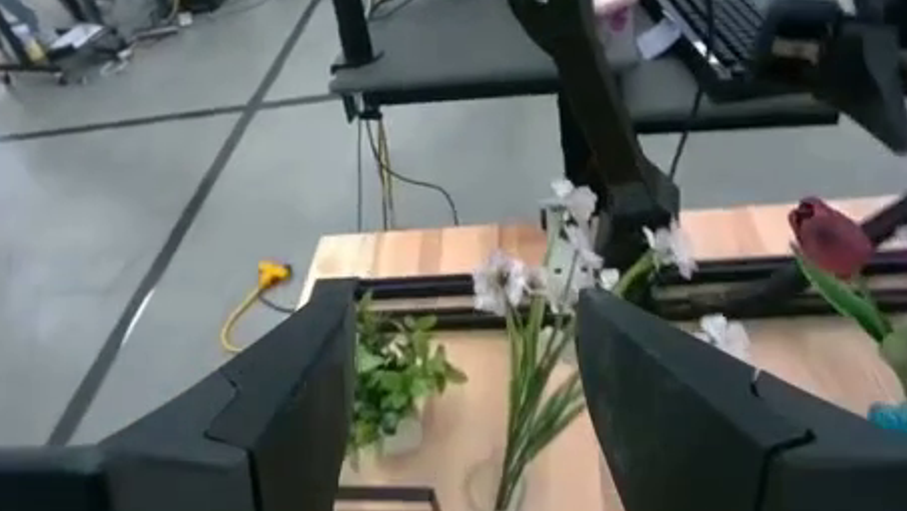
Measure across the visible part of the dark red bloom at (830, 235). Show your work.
Physical size ≈ 3.4 cm
Endpoints: (808, 258), (848, 218)
Apparent size = √((848 − 808)² + (258 − 218)²) = 57 px
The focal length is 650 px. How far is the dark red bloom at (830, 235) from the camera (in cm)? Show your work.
Depth = focal length × physical size ÷ apparent size = 650 × 3.4 ÷ 57 = 38.8 cm
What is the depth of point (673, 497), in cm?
7.5
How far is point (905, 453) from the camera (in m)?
0.055
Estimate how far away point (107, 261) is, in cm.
242.7
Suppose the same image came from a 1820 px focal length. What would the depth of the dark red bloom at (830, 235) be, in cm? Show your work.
Depth = focal length × physical size ÷ apparent size = 1820 × 3.4 ÷ 57 = 108.6 cm
